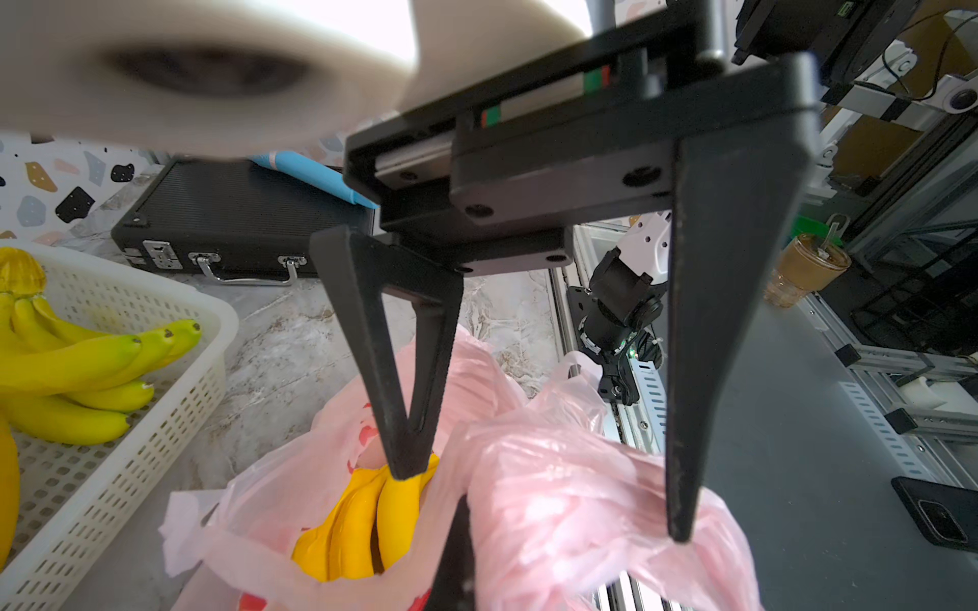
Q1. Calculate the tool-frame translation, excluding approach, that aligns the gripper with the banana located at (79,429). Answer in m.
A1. left 0.36 metres, then down 0.13 metres

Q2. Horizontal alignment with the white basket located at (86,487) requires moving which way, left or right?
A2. left

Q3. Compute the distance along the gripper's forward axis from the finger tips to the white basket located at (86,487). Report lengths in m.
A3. 0.09 metres

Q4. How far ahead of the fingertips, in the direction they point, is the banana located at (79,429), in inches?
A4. 7 inches

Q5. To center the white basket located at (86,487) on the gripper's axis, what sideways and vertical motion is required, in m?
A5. left 0.26 metres, then down 0.10 metres

